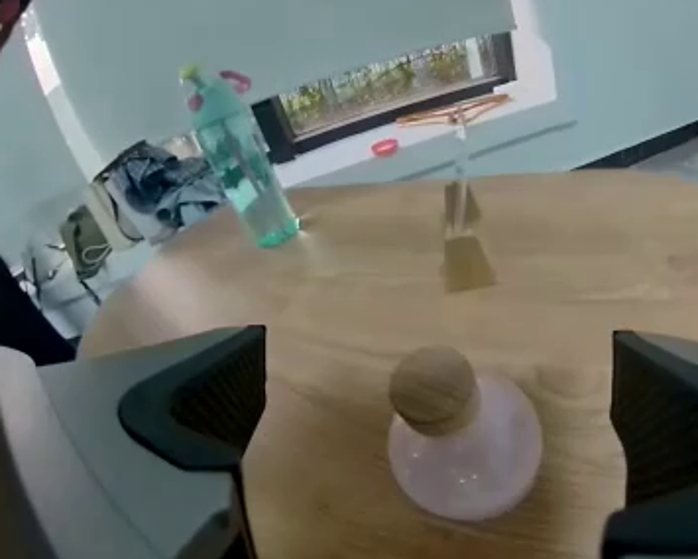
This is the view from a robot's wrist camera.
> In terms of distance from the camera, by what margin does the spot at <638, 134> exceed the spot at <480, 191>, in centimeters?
36.8
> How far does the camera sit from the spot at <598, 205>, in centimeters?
22.7
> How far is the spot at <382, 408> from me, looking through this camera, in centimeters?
20.5
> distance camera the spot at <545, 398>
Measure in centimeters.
15.5
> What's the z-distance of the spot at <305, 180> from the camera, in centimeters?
85.4
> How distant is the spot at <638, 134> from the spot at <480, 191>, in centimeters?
109.8
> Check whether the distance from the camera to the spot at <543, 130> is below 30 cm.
nope
